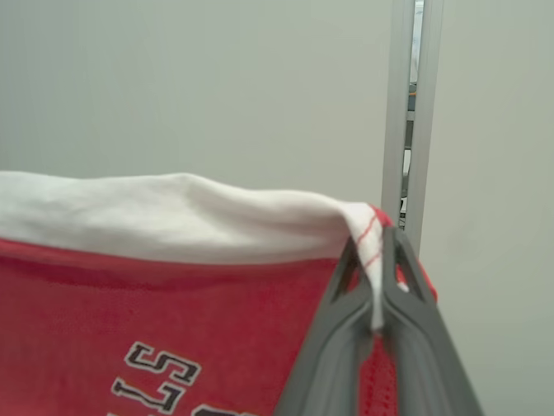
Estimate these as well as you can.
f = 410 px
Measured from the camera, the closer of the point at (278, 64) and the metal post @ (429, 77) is the metal post @ (429, 77).
